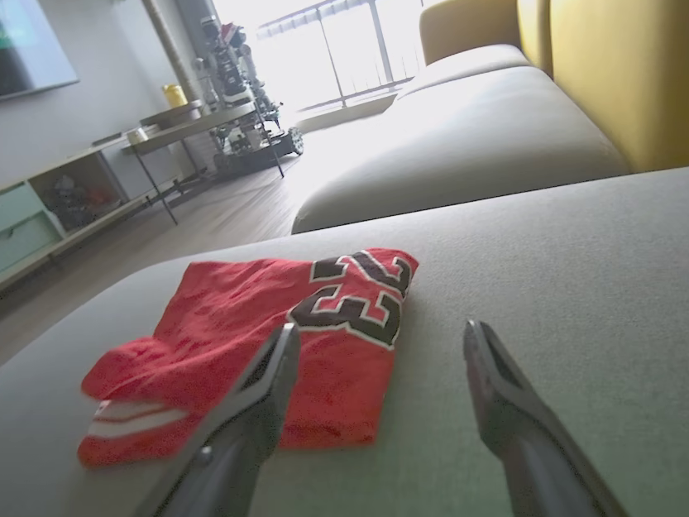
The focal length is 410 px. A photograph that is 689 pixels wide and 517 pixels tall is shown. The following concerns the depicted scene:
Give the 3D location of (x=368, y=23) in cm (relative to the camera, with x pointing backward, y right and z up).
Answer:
(-336.9, 20.4, 194.2)

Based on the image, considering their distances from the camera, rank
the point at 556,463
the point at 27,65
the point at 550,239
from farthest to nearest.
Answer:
the point at 27,65 > the point at 550,239 > the point at 556,463

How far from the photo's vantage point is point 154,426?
0.248 metres

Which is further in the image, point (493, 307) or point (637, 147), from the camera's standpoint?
point (637, 147)

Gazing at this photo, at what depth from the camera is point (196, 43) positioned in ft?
11.906

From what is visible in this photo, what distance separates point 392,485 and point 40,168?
106.16 inches

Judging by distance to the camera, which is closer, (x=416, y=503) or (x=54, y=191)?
(x=416, y=503)

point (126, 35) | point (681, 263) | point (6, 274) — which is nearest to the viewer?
point (681, 263)

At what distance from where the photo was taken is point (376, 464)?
197 millimetres

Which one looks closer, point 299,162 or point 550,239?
point 550,239

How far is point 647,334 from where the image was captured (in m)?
0.203

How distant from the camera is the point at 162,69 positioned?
11.107 ft

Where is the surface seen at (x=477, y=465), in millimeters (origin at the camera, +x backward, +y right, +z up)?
(-178, 60, -94)

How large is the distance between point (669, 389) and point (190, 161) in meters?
3.173

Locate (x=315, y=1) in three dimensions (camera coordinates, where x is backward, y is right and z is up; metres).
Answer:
(-3.395, -0.233, 2.128)

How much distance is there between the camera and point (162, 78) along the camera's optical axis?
11.059ft

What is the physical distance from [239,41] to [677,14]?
299.0 cm

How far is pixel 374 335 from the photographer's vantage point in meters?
0.219

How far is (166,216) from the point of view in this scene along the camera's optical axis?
2581 millimetres

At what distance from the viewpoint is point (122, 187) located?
248.7cm

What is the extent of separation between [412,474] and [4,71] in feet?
10.274

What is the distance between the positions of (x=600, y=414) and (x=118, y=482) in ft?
0.885

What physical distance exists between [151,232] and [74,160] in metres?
0.550
